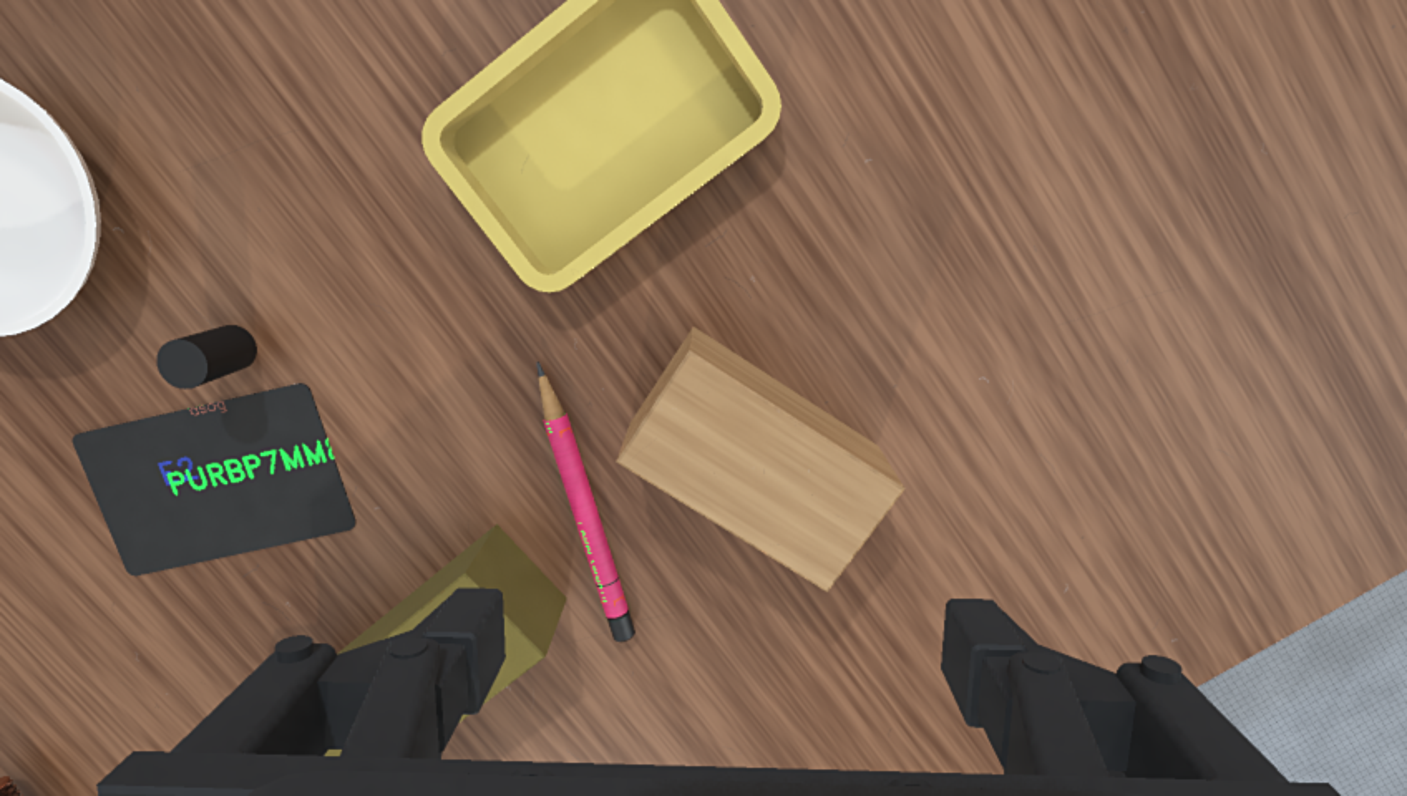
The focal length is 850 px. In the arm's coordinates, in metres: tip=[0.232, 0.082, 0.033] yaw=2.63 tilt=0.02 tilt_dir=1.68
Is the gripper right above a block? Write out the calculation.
Block: pixel (760, 460)
Going straight down, the gripper lands at: (719, 429)
Error right in the picture ~ 0.012 m
Error up in the picture ~ -0.009 m
Picture right, in the arm's axes = (cos(yaw), sin(yaw)) = (cos(2.63), sin(2.63)) = (-0.872, 0.490)
Picture up, in the arm's axes = (-sin(yaw), cos(yaw)) = (-0.490, -0.872)
Move = error right * picture right + error up * picture up = 0.012 * (-0.872, 0.490) + (-0.009) * (-0.490, -0.872) = (-0.006, 0.014) m
New position = tip + move = (0.232, 0.082) + (-0.006, 0.014) = (0.226, 0.096) m
Length of the move = sqrt((-0.006)**2 + 0.014**2) = 0.015 m
Lined up (within 0.02 m)? 0.015 < 0.02, so yes
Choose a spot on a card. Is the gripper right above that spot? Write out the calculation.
Card: pixel (216, 480)
Going straight down, the gripper lands at: (719, 429)
Error right in the picture ~ -0.173 m
Error up in the picture ~ -0.033 m
Picture right, in the arm's axes = (cos(yaw), sin(yaw)) = (cos(2.63), sin(2.63)) = (-0.872, 0.490)
Picture up, in the arm's axes = (-sin(yaw), cos(yaw)) = (-0.490, -0.872)
Move = error right * picture right + error up * picture up = -0.173 * (-0.872, 0.490) + (-0.033) * (-0.490, -0.872) = (0.167, -0.056) m
New position = tip + move = (0.232, 0.082) + (0.167, -0.056) = (0.399, 0.026) m
Length of the move = sqrt(0.167**2 + (-0.056)**2) = 0.176 m
Lined up (within 0.02 m)? 0.176 >= 0.02, so no
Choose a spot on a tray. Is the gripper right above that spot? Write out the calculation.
Tray: pixel (599, 128)
Going straight down, the gripper lands at: (719, 429)
Error right in the picture ~ -0.038 m
Error up in the picture ~ 0.084 m
Picture right, in the arm's axes = (cos(yaw), sin(yaw)) = (cos(2.63), sin(2.63)) = (-0.872, 0.490)
Picture up, in the arm's axes = (-sin(yaw), cos(yaw)) = (-0.490, -0.872)
Move = error right * picture right + error up * picture up = -0.038 * (-0.872, 0.490) + 0.084 * (-0.490, -0.872) = (-0.008, -0.092) m
New position = tip + move = (0.232, 0.082) + (-0.008, -0.092) = (0.224, -0.010) m
Length of the move = sqrt((-0.008)**2 + (-0.092)**2) = 0.092 m
Lined up (within 0.02 m)? 0.092 >= 0.02, so no
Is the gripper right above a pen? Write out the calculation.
Pen: pixel (584, 513)
Going straight down, the gripper lands at: (719, 429)
Error right in the picture ~ -0.045 m
Error up in the picture ~ -0.041 m
Picture right, in the arm's axes = (cos(yaw), sin(yaw)) = (cos(2.63), sin(2.63)) = (-0.872, 0.490)
Picture up, in the arm's axes = (-sin(yaw), cos(yaw)) = (-0.490, -0.872)
Move = error right * picture right + error up * picture up = -0.045 * (-0.872, 0.490) + (-0.041) * (-0.490, -0.872) = (0.059, 0.014) m
New position = tip + move = (0.232, 0.082) + (0.059, 0.014) = (0.291, 0.096) m
Length of the move = sqrt(0.059**2 + 0.014**2) = 0.061 m
Lined up (within 0.02 m)? 0.061 >= 0.02, so no
